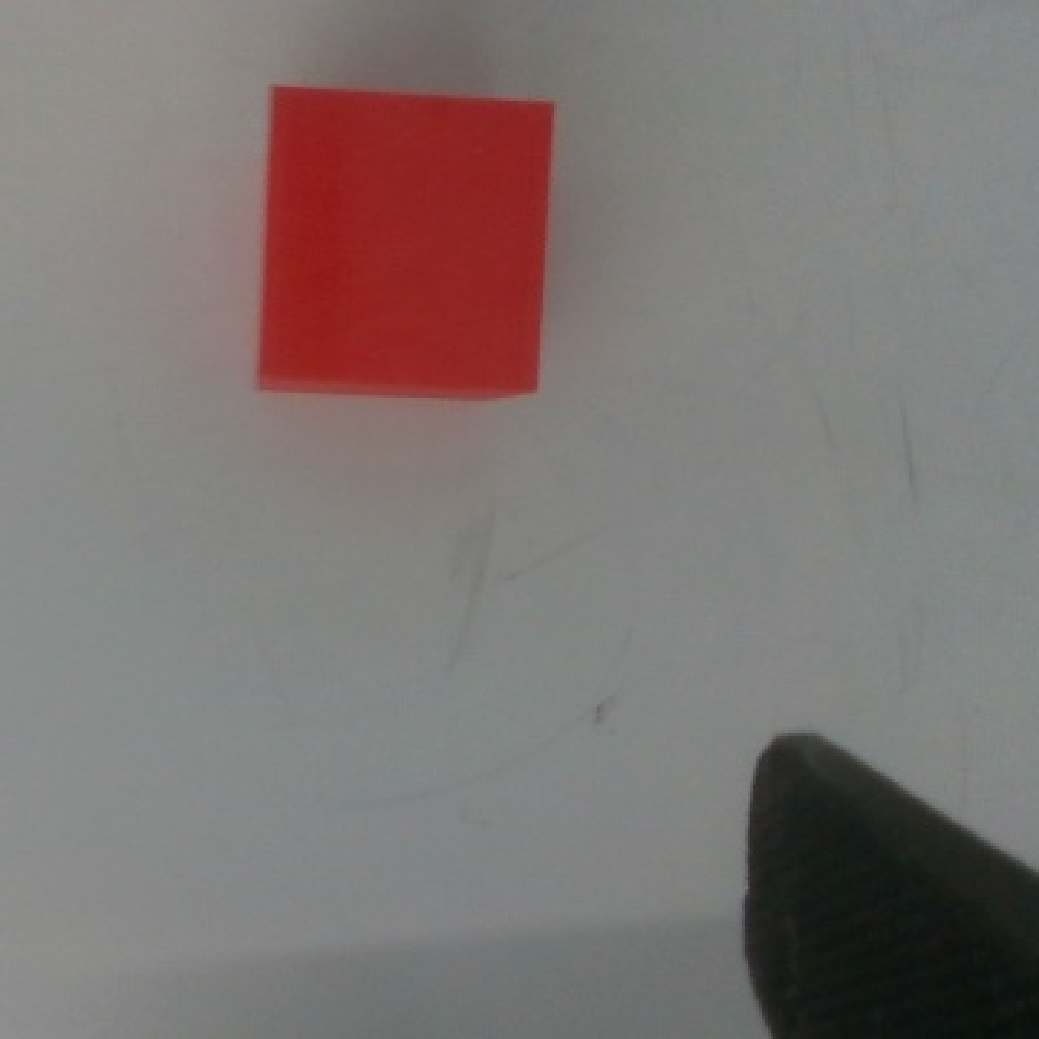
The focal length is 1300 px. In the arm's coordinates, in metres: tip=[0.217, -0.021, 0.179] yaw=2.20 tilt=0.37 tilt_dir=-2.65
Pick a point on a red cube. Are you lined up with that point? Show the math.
Red cube: pixel (408, 174)
Spot straight below the gripper: (311, 649)
Gap right in the image: about 0.018 m
Gap up in the image: about 0.084 m
Image right, in the arm's axes = (cos(yaw), sin(yaw)) = (cos(2.20), sin(2.20)) = (-0.589, 0.808)
Image up, in the arm's axes = (-sin(yaw), cos(yaw)) = (-0.808, -0.589)
Move = gap right * image right + gap up * image up = 0.018 * (-0.589, 0.808) + 0.084 * (-0.808, -0.589) = (-0.078, -0.035) m
Target = tip + move = (0.217, -0.021) + (-0.078, -0.035) = (0.139, -0.056) m
Length of the move = sqrt((-0.078)^2 + (-0.035)^2) = 0.085 m
Lined up (within 0.02 m)? 0.085 >= 0.02, so no
